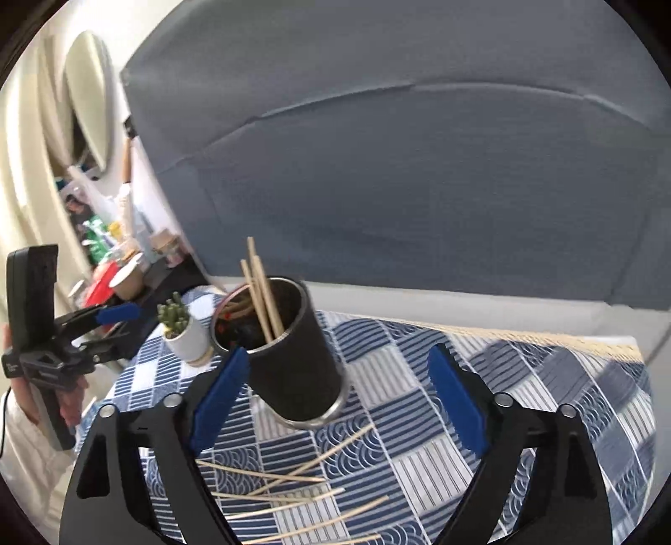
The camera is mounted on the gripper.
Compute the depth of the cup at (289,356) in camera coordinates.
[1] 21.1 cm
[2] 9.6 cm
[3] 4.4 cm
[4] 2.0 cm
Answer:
[1] 21.1 cm
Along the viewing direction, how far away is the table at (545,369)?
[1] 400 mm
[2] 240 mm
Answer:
[2] 240 mm
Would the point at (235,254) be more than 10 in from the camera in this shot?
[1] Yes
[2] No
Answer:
[1] Yes
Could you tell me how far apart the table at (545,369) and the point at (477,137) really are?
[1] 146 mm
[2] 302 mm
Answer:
[2] 302 mm
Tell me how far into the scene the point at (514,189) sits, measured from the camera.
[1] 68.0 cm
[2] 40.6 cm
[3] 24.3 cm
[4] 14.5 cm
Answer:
[3] 24.3 cm
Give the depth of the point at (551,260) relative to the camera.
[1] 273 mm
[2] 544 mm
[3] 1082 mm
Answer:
[1] 273 mm
